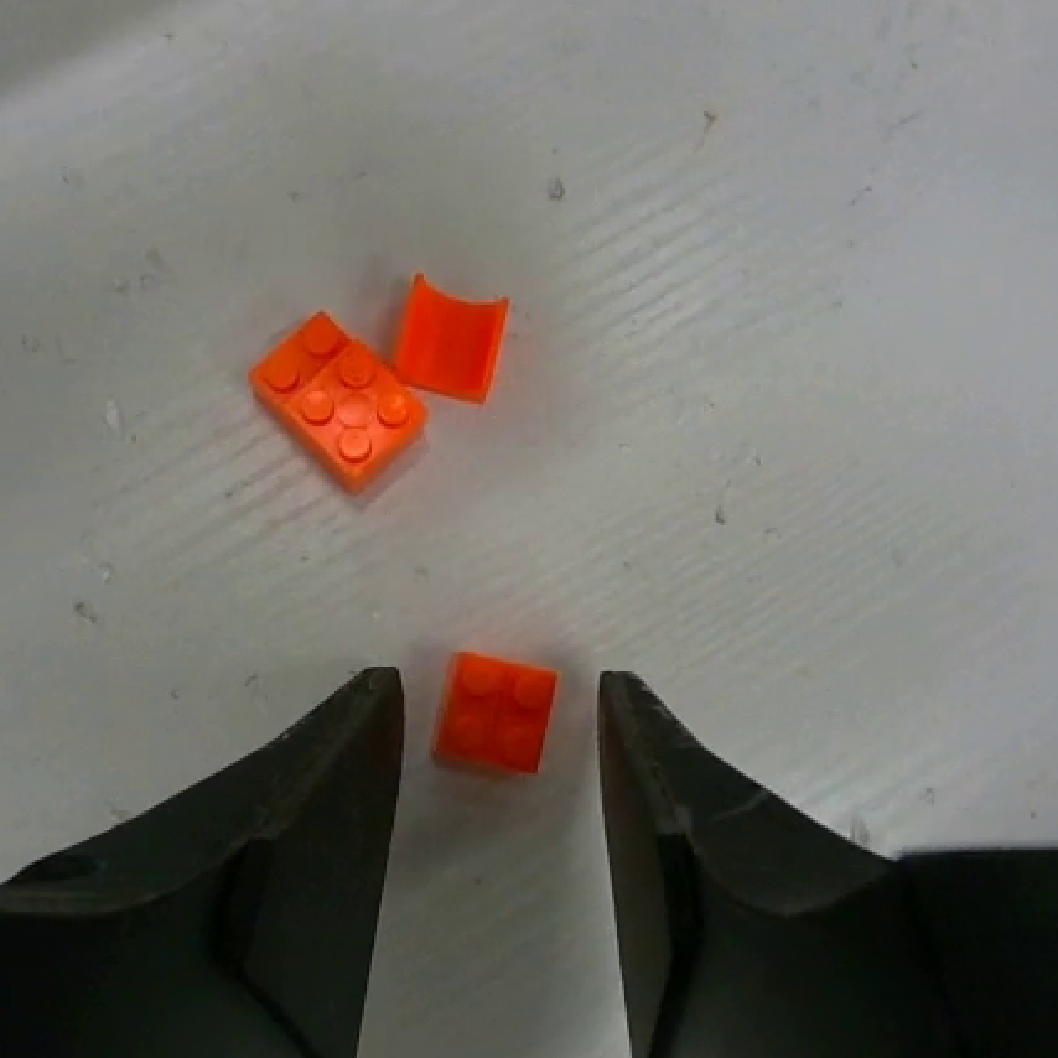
The physical width of the small orange lego comes out to 0.6 inches.
The estimated depth of the small orange lego from the camera is 5.8 inches.
